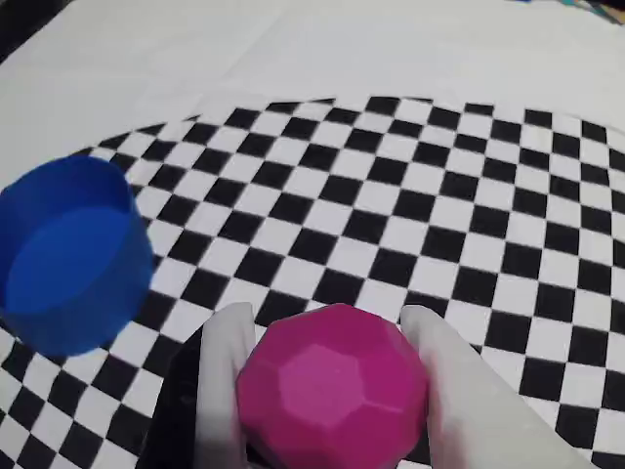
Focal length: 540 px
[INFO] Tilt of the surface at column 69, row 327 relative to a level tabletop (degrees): 90
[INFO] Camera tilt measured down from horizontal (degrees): 50
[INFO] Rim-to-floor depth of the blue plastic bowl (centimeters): 4
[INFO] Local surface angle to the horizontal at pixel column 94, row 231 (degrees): 1
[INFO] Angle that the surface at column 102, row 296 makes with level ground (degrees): 88
